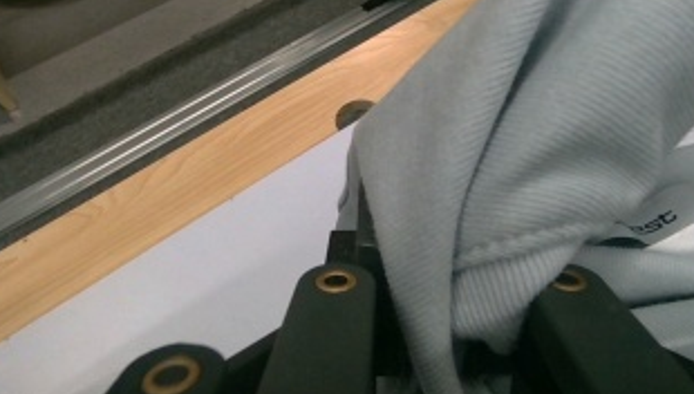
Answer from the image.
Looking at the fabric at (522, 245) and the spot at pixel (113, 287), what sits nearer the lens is the fabric at (522, 245).
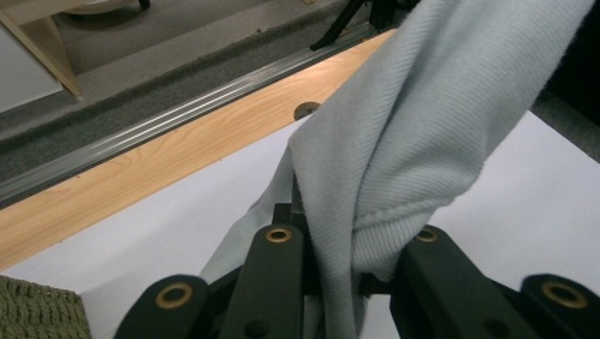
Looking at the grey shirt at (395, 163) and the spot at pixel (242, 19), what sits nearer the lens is the grey shirt at (395, 163).
